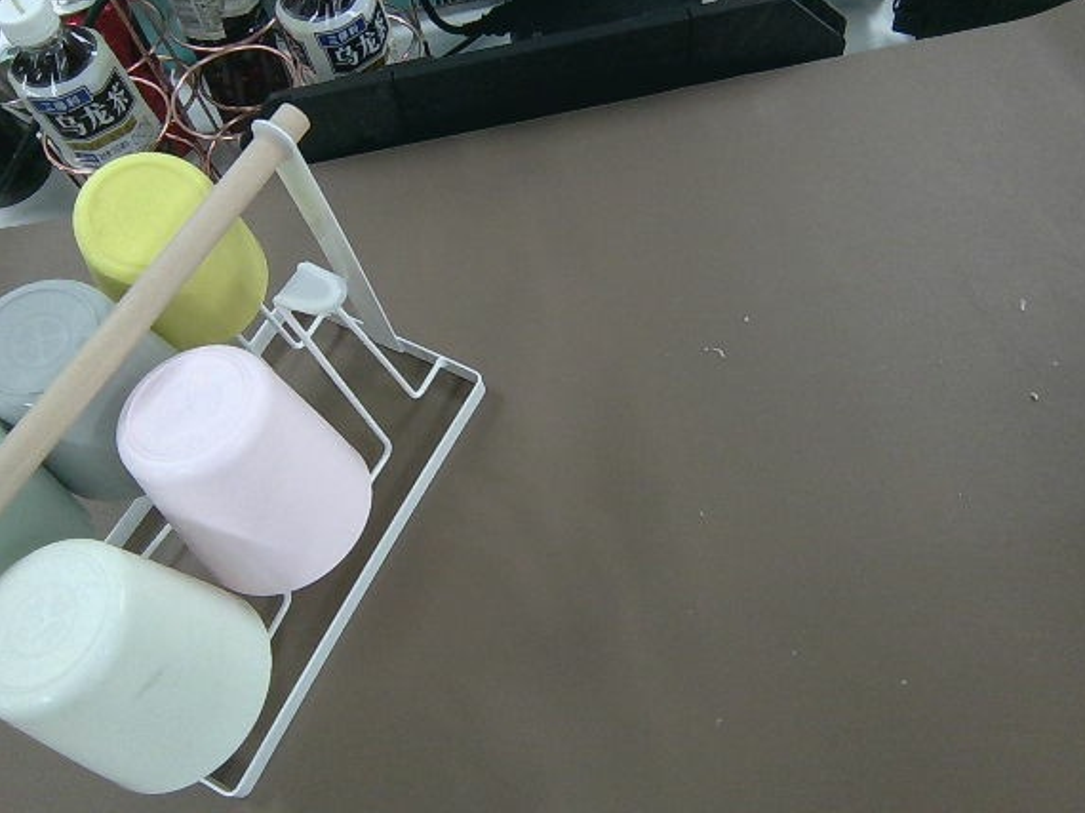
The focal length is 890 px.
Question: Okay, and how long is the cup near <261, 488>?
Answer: 0.100 m.

